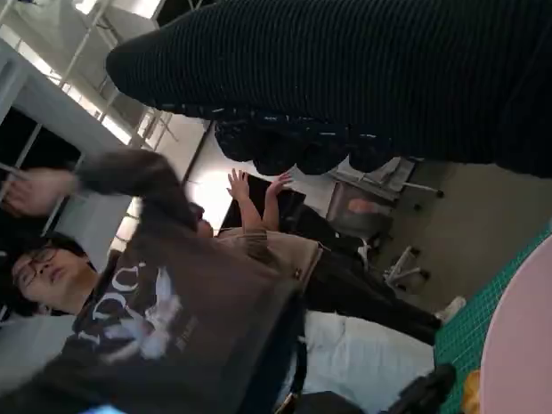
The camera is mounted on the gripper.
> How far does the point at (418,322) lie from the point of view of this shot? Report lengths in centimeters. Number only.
171.2
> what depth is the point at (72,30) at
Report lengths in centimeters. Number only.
261.1
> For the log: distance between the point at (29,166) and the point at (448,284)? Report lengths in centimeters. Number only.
300.1
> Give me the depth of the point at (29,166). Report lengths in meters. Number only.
2.619
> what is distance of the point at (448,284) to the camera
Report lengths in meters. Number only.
2.177
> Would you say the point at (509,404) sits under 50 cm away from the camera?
yes
